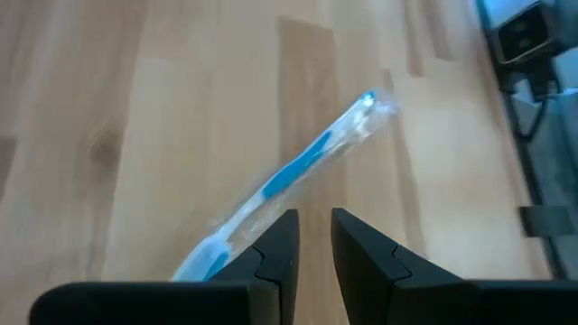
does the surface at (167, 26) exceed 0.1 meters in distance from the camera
Yes
